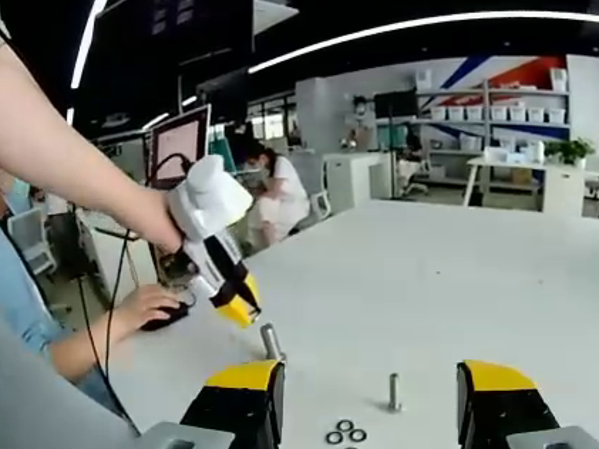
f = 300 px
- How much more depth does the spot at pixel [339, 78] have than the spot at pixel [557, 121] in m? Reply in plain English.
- My estimate is 2.715 meters.
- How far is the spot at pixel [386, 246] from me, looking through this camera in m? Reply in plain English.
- The camera is 0.788 meters from the spot at pixel [386, 246].
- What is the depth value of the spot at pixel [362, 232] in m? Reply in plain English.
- That's 0.927 meters.
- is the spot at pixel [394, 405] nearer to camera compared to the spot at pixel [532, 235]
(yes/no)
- Yes
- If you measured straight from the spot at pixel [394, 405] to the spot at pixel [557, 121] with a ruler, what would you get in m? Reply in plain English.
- That's roughly 5.338 meters.
